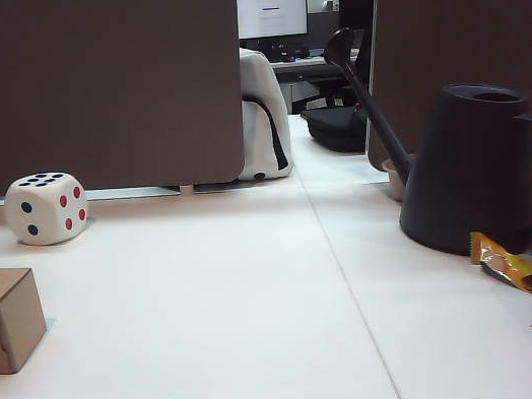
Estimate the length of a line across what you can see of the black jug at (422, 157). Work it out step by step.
Actual size: about 16.7 cm
Endpoints: (400, 219), (450, 84)
Size in the image = sqrt((450 - 400)^2 + (219 - 84)^2) = 144 px
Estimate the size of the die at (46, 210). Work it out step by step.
Actual size: about 10.3 cm
Endpoints: (46, 173), (46, 244)
Size in the image = 244 - 173 = 71 px
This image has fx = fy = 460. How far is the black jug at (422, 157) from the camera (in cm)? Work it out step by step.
Depth = focal length * actual size / size in the image = 460 * 16.7 / 144 = 53.3 cm
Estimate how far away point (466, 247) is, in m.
0.515
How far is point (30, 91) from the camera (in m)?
0.722
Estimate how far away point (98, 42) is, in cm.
68.6
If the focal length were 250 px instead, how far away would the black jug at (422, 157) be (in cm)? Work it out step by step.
Depth = focal length * actual size / size in the image = 250 * 16.7 / 144 = 29.0 cm
